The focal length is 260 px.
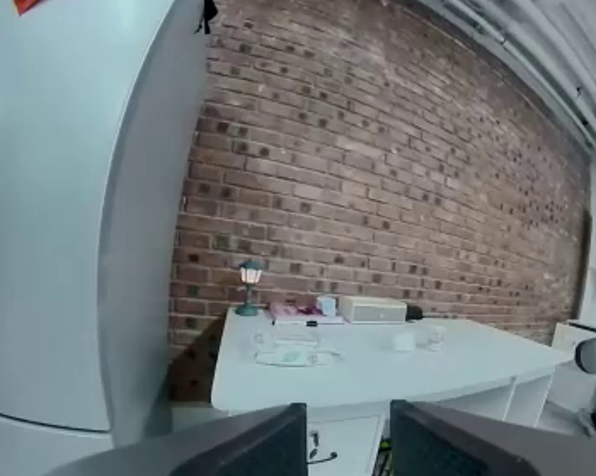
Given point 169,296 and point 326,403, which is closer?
point 326,403

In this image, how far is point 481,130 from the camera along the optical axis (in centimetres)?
125.6

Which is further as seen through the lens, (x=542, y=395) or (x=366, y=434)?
(x=542, y=395)

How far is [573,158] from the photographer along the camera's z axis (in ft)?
5.34

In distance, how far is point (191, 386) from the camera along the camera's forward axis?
2.859 feet

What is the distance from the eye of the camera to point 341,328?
2.600 ft

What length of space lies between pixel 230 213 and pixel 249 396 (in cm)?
68.4

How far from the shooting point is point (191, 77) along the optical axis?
0.62m

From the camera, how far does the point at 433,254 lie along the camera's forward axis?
114.1 cm

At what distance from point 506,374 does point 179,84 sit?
3.457 ft

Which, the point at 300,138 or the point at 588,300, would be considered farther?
the point at 588,300

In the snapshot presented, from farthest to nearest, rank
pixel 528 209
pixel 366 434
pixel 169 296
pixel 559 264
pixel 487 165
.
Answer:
pixel 559 264
pixel 528 209
pixel 487 165
pixel 169 296
pixel 366 434

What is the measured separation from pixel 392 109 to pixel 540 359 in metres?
1.20

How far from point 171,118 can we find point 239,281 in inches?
22.50

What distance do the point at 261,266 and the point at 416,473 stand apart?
0.82 meters

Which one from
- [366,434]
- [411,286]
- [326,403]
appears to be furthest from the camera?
[411,286]

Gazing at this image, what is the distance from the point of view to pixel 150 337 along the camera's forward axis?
60.3 centimetres

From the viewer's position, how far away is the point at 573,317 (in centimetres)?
161.7

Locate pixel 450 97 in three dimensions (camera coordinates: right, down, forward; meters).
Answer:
(0.789, -0.807, 1.201)

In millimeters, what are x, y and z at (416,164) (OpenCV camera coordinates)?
(542, -366, 1129)

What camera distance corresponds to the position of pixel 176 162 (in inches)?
27.45

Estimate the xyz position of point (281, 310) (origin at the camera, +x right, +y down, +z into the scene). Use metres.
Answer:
(-0.059, 0.243, 0.854)

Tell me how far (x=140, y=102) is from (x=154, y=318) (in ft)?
1.67
